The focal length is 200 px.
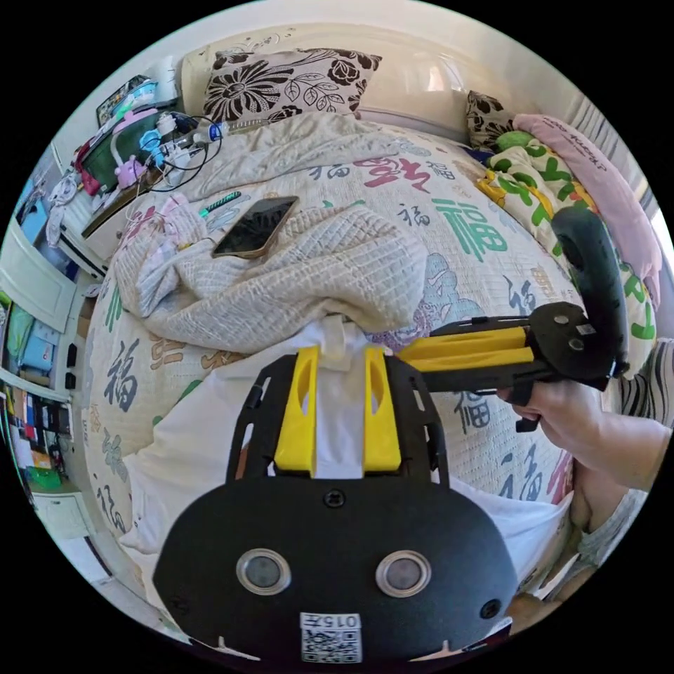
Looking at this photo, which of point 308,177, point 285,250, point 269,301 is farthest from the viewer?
point 308,177

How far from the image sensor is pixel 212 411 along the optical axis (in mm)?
186

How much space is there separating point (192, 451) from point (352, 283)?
24.8 cm

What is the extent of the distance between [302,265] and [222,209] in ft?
1.00

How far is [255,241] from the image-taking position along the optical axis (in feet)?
0.79

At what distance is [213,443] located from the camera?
175mm

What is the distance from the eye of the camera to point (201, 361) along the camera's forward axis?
202mm

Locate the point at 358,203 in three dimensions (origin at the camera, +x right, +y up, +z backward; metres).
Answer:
(0.035, 0.252, -0.301)

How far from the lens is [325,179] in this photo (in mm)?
328

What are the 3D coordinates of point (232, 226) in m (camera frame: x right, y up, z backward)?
(-0.173, 0.190, -0.259)

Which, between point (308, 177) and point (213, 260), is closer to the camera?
point (213, 260)

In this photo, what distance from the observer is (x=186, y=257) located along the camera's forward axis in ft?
0.61

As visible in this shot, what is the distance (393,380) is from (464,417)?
0.17 m

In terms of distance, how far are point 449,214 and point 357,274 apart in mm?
305

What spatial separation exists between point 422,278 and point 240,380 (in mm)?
234

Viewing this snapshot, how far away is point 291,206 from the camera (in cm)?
27.8

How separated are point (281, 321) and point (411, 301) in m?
0.13

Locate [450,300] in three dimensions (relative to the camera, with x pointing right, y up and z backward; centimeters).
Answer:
(15.1, 5.8, -23.8)

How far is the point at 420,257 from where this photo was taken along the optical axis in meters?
0.21

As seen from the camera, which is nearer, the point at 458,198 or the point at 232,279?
the point at 232,279

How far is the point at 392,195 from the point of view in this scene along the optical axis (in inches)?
12.15

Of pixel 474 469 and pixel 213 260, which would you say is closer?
pixel 474 469

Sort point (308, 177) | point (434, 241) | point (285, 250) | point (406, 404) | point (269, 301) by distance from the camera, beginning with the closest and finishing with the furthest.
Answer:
point (406, 404), point (269, 301), point (285, 250), point (434, 241), point (308, 177)
